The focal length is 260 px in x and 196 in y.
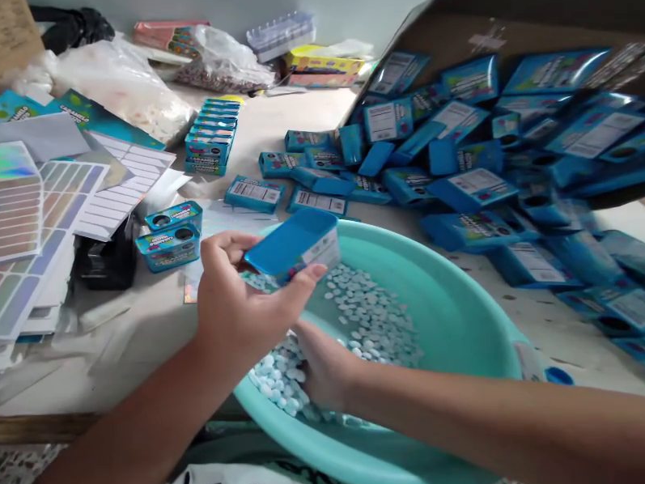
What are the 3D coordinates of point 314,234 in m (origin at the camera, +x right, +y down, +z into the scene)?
(-0.006, -0.008, 0.212)

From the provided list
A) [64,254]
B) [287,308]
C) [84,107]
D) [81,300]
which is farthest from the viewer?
[84,107]

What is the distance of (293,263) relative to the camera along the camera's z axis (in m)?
0.205

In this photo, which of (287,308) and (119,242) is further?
(119,242)

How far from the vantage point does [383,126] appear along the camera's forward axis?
604 mm

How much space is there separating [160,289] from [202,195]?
246 millimetres

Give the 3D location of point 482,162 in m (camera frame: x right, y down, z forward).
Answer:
(0.273, -0.202, 0.634)

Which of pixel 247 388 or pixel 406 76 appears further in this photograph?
pixel 406 76

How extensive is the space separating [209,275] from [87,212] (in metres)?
0.256

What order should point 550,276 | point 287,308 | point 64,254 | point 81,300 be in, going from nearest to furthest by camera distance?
1. point 287,308
2. point 64,254
3. point 81,300
4. point 550,276

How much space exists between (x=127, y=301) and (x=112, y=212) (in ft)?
0.543

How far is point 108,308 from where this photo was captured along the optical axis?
0.265 meters

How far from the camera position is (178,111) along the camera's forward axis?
1.393ft

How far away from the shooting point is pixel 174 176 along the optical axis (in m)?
0.372

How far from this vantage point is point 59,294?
212 millimetres

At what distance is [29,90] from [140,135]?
7.92 inches

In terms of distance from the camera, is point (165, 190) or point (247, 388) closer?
point (247, 388)

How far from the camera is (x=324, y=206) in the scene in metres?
0.498

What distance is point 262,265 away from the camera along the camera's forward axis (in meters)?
0.199

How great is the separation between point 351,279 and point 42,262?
0.430 m

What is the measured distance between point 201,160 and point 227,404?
465 mm

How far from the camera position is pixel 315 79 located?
0.815 metres

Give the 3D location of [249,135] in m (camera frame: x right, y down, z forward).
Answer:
(-0.164, -0.351, 0.608)
